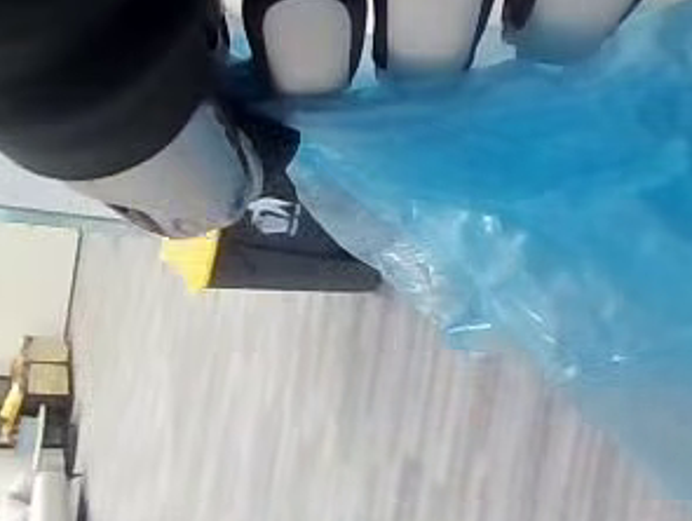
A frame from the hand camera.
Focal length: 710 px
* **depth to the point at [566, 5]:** 0.103 metres
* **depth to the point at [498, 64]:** 0.118 metres
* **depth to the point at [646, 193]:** 0.136 metres
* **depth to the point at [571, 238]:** 0.133 metres
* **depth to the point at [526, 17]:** 0.108 metres
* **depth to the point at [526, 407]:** 1.039 metres
